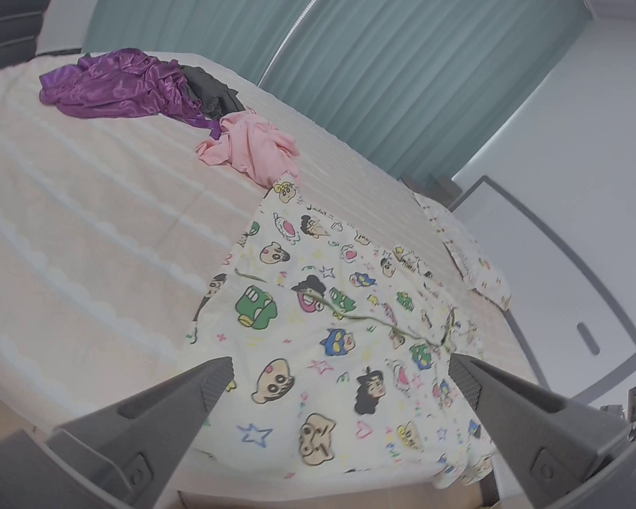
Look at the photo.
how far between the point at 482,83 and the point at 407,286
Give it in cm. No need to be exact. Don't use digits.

one hundred eighty centimetres

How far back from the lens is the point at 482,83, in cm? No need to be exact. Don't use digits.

one hundred seventeen centimetres

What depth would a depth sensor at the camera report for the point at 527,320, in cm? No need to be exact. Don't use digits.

seventy-eight centimetres

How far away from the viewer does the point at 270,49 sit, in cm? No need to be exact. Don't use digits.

one hundred sixteen centimetres

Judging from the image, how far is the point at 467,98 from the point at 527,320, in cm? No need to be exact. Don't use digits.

one hundred fifty-six centimetres

